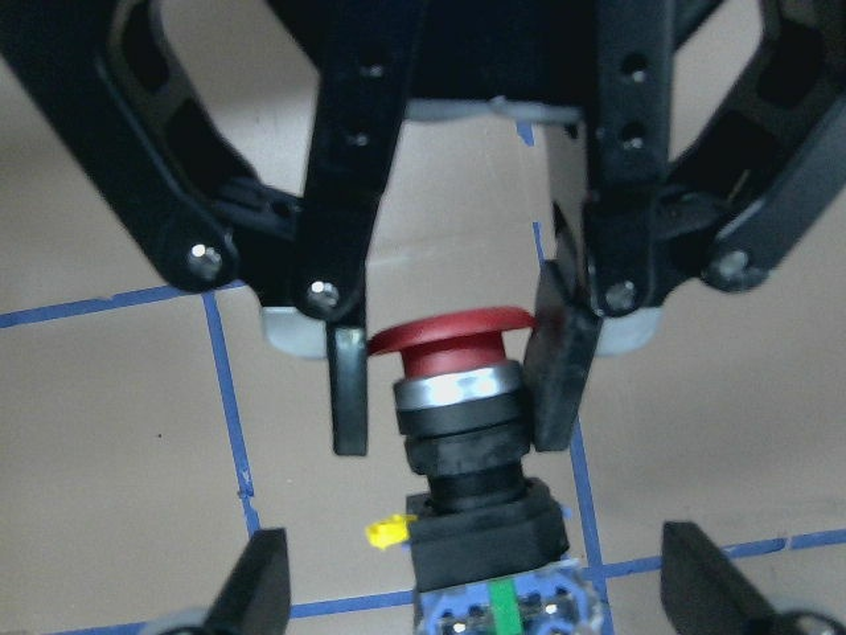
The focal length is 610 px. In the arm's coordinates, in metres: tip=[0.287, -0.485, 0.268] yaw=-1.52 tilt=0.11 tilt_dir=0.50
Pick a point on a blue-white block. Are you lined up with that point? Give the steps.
Blue-white block: pixel (509, 611)
Where the gripper would land: (470, 539)
Error right in the picture: about 0.007 m
Error up in the picture: about -0.002 m
Picture right, in the arm's axes = (cos(yaw), sin(yaw)) = (cos(-1.52), sin(-1.52)) = (0.051, -0.999)
Picture up, in the arm's axes = (-sin(yaw), cos(yaw)) = (0.999, 0.051)
Move = error right * picture right + error up * picture up = 0.007 * (0.051, -0.999) + (-0.002) * (0.999, 0.051) = (-0.002, -0.007) m
New position = tip + move = (0.287, -0.485) + (-0.002, -0.007) = (0.285, -0.492) m
Distance to move = sqrt((-0.002)^2 + (-0.007)^2) = 0.007 m
Lined up (within 0.02 m)? 0.007 < 0.02, so yes
